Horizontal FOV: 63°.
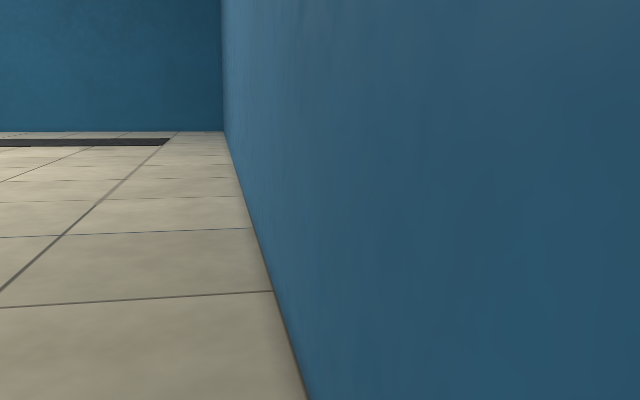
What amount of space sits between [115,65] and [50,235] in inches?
188.61

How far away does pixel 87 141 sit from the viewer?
4257mm

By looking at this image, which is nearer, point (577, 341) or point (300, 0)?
point (577, 341)

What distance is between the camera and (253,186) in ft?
4.770

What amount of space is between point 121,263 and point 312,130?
74.1 centimetres

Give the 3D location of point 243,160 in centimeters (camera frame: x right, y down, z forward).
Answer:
(-28.4, -14.7, 193.3)

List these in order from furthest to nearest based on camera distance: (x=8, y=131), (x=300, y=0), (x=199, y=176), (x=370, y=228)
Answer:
(x=8, y=131) → (x=199, y=176) → (x=300, y=0) → (x=370, y=228)

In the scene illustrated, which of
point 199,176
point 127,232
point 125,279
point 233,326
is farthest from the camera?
point 199,176

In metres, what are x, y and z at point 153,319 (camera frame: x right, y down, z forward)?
(-0.269, 0.193, 0.840)

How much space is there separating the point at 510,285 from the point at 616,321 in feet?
0.165

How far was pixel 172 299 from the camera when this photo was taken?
925mm

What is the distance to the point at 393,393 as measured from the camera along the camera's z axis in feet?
1.039

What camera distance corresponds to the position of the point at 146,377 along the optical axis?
664 millimetres

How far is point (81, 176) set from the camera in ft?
7.842

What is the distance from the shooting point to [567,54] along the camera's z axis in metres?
0.153

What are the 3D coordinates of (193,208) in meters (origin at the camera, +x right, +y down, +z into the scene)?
(-0.414, 0.028, 1.704)

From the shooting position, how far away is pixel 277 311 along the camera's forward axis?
876 mm

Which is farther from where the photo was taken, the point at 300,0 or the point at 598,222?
the point at 300,0

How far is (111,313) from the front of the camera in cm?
86.2

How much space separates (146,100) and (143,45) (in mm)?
586

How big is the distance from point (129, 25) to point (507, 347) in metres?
6.102

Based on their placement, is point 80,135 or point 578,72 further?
point 80,135

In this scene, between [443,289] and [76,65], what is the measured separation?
6.117 m
